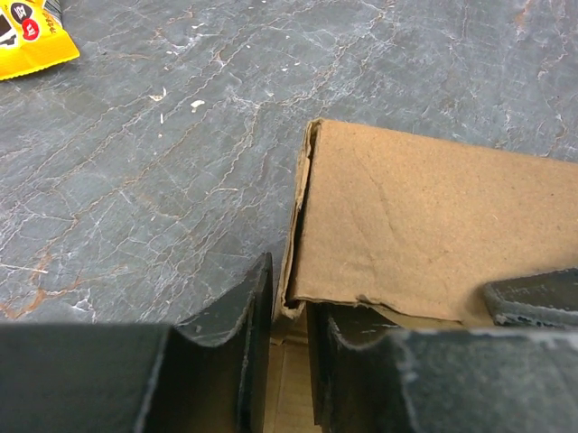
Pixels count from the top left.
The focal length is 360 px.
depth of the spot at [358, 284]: 8cm
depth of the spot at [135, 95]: 22cm
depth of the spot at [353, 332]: 7cm
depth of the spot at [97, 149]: 19cm
